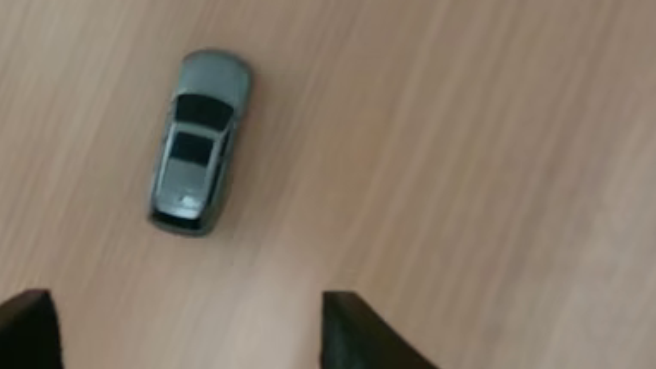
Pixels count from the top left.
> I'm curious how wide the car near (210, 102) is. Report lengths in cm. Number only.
2.5
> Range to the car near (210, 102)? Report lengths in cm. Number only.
23.6
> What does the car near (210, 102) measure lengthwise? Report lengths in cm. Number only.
6.7
